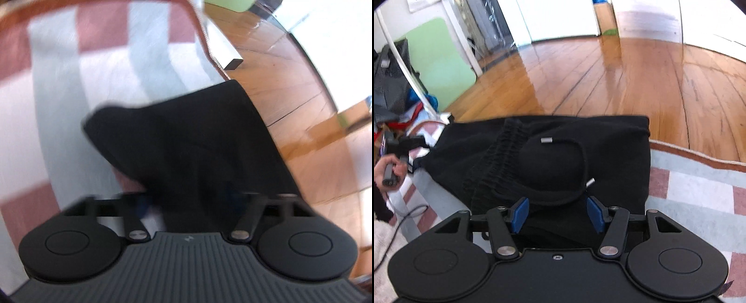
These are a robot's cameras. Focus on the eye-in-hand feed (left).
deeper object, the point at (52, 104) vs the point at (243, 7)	The point at (243, 7).
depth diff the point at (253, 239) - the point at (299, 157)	-27.3cm.
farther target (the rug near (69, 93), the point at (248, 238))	The rug near (69, 93).
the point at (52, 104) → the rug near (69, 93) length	2.5cm.
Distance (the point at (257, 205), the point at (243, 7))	79.9cm.
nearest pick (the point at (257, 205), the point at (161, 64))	The point at (257, 205).
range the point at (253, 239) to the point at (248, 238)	0.3cm.
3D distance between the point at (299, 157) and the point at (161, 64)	33.9cm.
